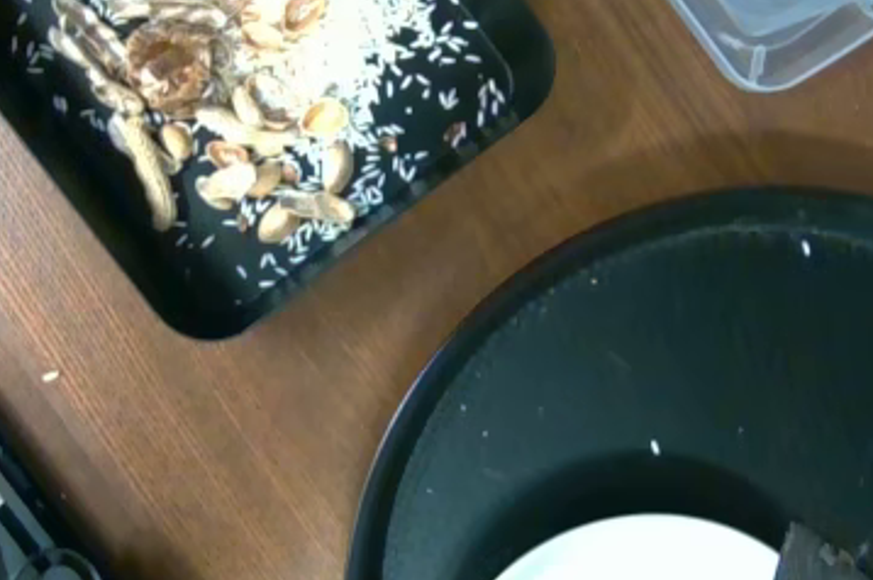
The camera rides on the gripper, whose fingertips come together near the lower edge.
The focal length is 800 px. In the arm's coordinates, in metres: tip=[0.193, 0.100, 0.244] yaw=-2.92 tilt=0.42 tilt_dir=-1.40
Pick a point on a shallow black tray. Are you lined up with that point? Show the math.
Shallow black tray: at (871, 393)
Going straight down, the gripper lands at: (385, 341)
Gap right in the image ≈ 0.221 m
Gap up in the image ≈ -0.022 m
Image right, in the arm's axes = (cos(yaw), sin(yaw)) = (cos(-2.92), sin(-2.92)) = (-0.976, -0.220)
Image up, in the arm's axes = (-sin(yaw), cos(yaw)) = (0.220, -0.976)
Move = gap right · image right + gap up · image up = 0.221 · (-0.976, -0.220) + (-0.022) · (0.220, -0.976) = (-0.221, -0.027) m
New position = tip + move = (0.193, 0.100) + (-0.221, -0.027) = (-0.028, 0.073) m
Length of the move = √((-0.221)² + (-0.027)²) = 0.223 m
Lined up (within 0.02 m)? 0.223 ≥ 0.02, so no
